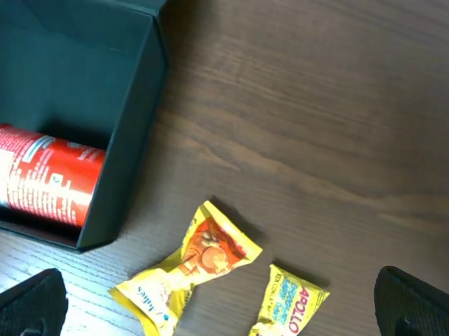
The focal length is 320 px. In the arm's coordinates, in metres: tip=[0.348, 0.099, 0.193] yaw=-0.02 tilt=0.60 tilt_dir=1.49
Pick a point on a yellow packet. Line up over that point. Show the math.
Yellow packet: at (216, 249)
Where the gripper would land: (207, 253)
Error right in the image ~ 0.007 m
Error up in the image ~ 0.003 m
Image right, in the arm's axes = (cos(yaw), sin(yaw)) = (cos(-0.02), sin(-0.02)) = (1.000, -0.020)
Image up, in the arm's axes = (-sin(yaw), cos(yaw)) = (0.020, 1.000)
Move = error right * image right + error up * image up = 0.007 * (1.000, -0.020) + 0.003 * (0.020, 1.000) = (0.007, 0.003) m
Target = tip + move = (0.348, 0.099) + (0.007, 0.003) = (0.355, 0.102) m
Distance to move = sqrt(0.007**2 + 0.003**2) = 0.008 m
Lined up before the move (within 0.02 m)? 0.008 < 0.02, so yes
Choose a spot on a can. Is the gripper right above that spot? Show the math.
Can: at (28, 171)
Where the gripper would land: (207, 253)
Error right in the image ~ -0.130 m
Error up in the image ~ 0.059 m
Image right, in the arm's axes = (cos(yaw), sin(yaw)) = (cos(-0.02), sin(-0.02)) = (1.000, -0.020)
Image up, in the arm's axes = (-sin(yaw), cos(yaw)) = (0.020, 1.000)
Move = error right * image right + error up * image up = -0.130 * (1.000, -0.020) + 0.059 * (0.020, 1.000) = (-0.129, 0.062) m
Target = tip + move = (0.348, 0.099) + (-0.129, 0.062) = (0.219, 0.161) m
Distance to move = sqrt((-0.129)**2 + 0.062**2) = 0.143 m
Lined up (within 0.02 m)? 0.143 >= 0.02, so no
